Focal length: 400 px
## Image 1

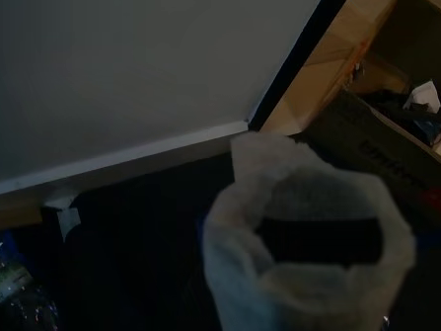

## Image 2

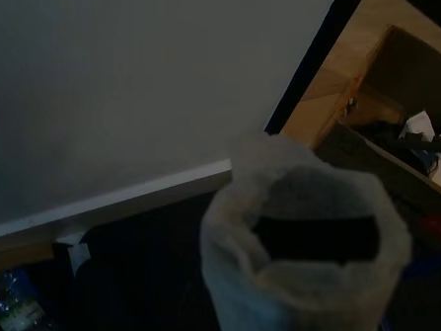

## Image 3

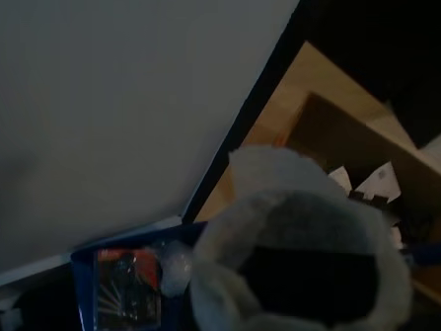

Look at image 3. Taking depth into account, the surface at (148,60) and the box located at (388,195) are 719 millimetres apart.
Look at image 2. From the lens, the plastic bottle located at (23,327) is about 535 millimetres away.
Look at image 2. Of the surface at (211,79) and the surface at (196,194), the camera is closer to the surface at (211,79).
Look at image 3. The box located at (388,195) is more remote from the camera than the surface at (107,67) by 572 millimetres.
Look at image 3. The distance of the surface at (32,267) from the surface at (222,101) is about 407 millimetres.
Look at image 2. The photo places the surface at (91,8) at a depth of 288 millimetres.
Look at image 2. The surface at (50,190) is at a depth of 514 millimetres.
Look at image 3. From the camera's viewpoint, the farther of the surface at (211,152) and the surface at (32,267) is the surface at (32,267).
